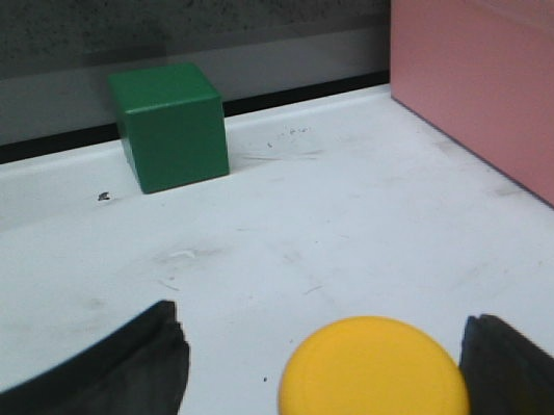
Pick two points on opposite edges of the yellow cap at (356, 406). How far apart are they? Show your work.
Physical size ~ 3.6 cm
Edge pixels: (279, 406), (468, 406)
Size in pixels = 468 - 279 = 189 px
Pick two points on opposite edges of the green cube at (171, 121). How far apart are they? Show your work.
Physical size ~ 6.6 cm
Edge pixels: (160, 66), (184, 184)
Size in pixels = sqrt((184 - 160)**2 + (184 - 66)**2) = 120 px
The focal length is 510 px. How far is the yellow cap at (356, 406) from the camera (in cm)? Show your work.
Distance = focal length * physical size / size in pixels = 510 * 3.6 / 189 = 9.7 cm
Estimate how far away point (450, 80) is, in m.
0.31
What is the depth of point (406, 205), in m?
0.28
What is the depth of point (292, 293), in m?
0.22
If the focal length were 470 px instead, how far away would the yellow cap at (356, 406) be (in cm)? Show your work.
Distance = focal length * physical size / size in pixels = 470 * 3.6 / 189 = 9.0 cm
